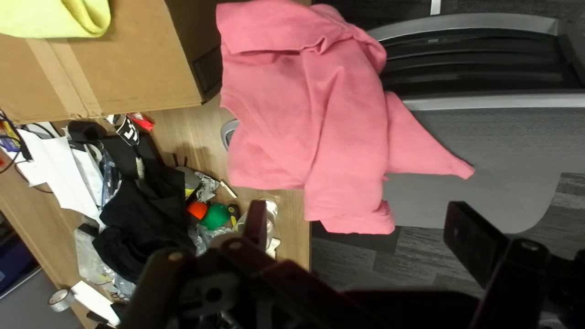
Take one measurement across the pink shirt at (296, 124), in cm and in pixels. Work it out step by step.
True span ~ 16.0 cm
Edges: (229, 175), (385, 59)
Apparent span = sqrt((385 - 229)**2 + (175 - 59)**2) = 194 px
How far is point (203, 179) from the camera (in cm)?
83.2
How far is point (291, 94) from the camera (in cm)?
25.2
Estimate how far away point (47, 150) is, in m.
0.94
